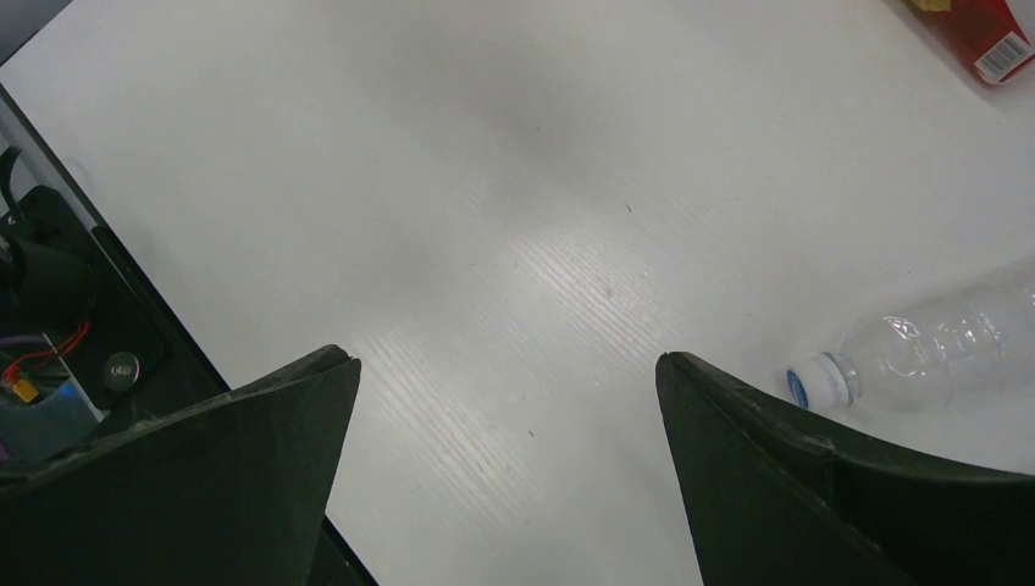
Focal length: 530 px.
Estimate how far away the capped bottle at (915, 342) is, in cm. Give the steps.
Physical size ≈ 5.6 cm
Opposite edges: (902, 307), (940, 406)
Size in pixels = sqrt((940 - 902)^2 + (406 - 307)^2) = 106 px
Distance = focal length * physical size / size in pixels = 530 * 5.6 / 106 = 28.0 cm
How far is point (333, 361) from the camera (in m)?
0.132
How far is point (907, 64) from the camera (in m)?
0.361
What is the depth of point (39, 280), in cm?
36.7
